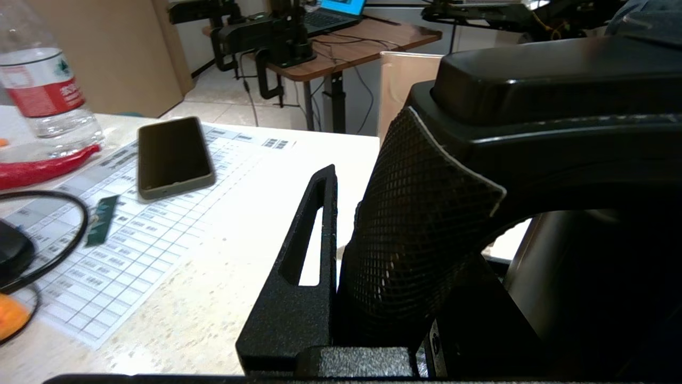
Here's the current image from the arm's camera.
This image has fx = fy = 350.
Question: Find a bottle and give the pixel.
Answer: [45, 90]

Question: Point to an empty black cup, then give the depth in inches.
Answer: There isn't an empty black cup in this view.

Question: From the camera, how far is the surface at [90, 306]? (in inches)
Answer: The image puts the surface at [90, 306] at a depth of 10 inches.

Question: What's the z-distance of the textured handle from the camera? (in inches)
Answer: The image puts the textured handle at a depth of 2 inches.

